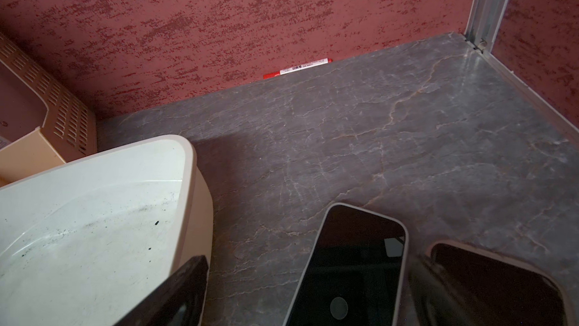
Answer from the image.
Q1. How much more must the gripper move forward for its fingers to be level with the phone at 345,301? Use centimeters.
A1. About 3.8 centimeters.

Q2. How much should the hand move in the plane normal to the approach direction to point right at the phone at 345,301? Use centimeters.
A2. Go 3.1 centimeters to the right and 8.7 centimeters down.

